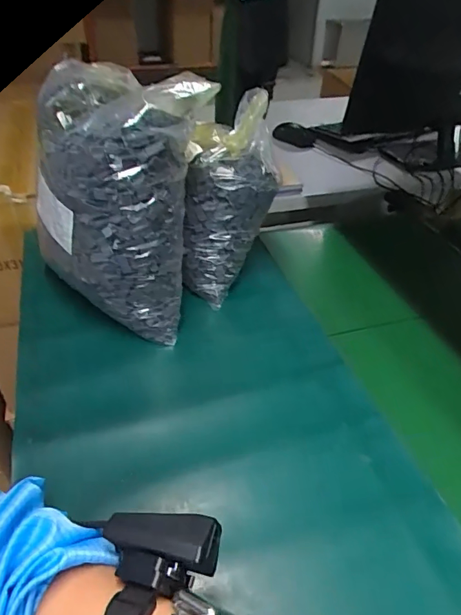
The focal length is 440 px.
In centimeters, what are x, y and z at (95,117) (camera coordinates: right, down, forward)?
(-13.5, -19.1, 44.7)

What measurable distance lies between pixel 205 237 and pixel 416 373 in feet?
0.964

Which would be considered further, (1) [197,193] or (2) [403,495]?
(1) [197,193]

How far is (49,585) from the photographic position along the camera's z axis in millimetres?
271

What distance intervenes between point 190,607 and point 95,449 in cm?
21.6

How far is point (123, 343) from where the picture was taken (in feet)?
1.736

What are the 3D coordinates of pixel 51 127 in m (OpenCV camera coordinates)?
(-0.184, -0.185, 0.457)

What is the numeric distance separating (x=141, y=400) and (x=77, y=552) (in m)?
0.201

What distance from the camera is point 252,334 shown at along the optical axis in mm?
557

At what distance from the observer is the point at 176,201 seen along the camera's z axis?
47.7 cm

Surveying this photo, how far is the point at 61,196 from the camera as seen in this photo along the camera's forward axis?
451mm

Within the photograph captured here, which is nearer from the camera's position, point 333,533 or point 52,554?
point 52,554

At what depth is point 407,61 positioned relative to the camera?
0.743 m

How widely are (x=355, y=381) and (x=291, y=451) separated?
11.7 cm

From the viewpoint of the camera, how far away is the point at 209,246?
561 mm

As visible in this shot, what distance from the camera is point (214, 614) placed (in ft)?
0.789

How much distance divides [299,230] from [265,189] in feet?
0.803

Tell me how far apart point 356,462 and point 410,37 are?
648 millimetres

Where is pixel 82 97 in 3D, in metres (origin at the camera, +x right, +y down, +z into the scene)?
(-0.155, -0.220, 0.466)

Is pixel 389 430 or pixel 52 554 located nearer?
pixel 52 554

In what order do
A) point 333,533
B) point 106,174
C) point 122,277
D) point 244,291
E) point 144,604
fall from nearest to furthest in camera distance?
point 144,604, point 333,533, point 106,174, point 122,277, point 244,291

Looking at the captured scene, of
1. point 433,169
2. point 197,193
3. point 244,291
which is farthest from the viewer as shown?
point 433,169

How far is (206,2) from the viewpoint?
1.913 m
